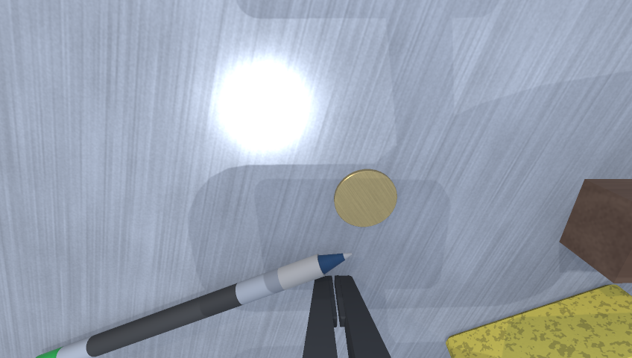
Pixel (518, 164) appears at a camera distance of 0.099 m.
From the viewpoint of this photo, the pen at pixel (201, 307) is 0.109 m away.
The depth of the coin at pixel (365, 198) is 0.100 m.
